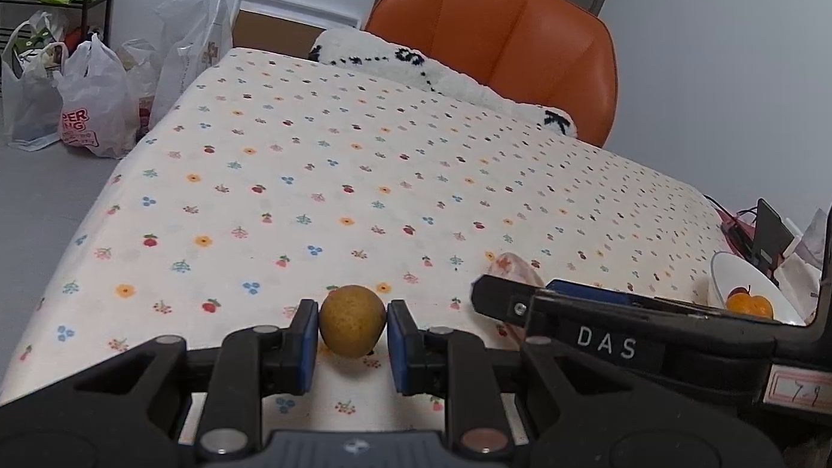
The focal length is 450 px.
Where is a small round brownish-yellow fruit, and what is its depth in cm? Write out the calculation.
Position in the image: (354, 311)
Edge pixels: (352, 285), (352, 358)
Span in pixels = 358 - 285 = 73 px
Real span ≈ 2.6 cm
Depth = focal length · real span / span in pixels = 450 · 2.6 / 73 = 16.0 cm
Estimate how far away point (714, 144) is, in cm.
96.0
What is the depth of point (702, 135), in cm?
101.1
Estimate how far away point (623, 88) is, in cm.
138.0
